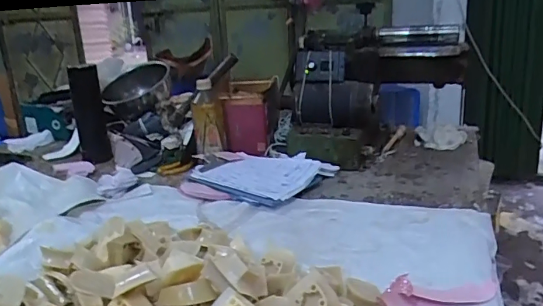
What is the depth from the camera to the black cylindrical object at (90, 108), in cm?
103.4
